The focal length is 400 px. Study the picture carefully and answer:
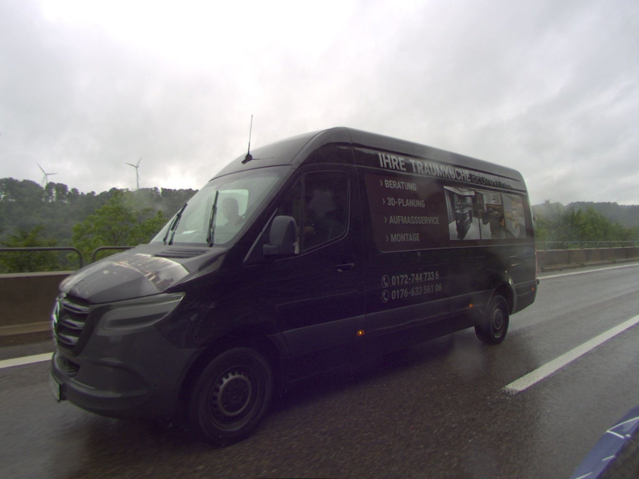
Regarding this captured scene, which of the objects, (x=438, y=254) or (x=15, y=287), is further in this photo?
(x=15, y=287)

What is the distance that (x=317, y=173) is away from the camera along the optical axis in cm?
349

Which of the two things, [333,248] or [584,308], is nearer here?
[333,248]

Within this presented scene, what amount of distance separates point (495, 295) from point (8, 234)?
13.8 m

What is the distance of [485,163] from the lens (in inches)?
224

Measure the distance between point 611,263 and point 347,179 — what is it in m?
24.3

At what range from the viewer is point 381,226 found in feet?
12.7

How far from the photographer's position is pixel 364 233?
12.8 feet

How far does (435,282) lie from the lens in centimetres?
449

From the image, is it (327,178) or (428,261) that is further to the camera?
(428,261)

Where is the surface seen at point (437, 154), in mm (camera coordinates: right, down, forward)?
(1427, -992, 4847)

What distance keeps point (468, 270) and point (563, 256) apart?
60.8 ft

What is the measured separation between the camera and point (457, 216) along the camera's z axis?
501cm

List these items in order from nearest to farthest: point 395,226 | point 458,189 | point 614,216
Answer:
1. point 395,226
2. point 458,189
3. point 614,216

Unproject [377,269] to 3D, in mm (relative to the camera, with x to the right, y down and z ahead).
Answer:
(566, 280, 3935)

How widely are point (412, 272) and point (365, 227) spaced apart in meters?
0.77

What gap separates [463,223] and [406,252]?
52.6 inches

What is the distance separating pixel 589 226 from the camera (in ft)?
137

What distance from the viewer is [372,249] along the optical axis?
3.76 metres

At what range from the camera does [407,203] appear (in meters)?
4.32

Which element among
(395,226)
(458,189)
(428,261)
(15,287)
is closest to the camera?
(395,226)

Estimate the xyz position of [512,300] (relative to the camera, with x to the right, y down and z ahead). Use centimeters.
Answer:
(297, 91, 626)

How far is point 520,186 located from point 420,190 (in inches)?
108
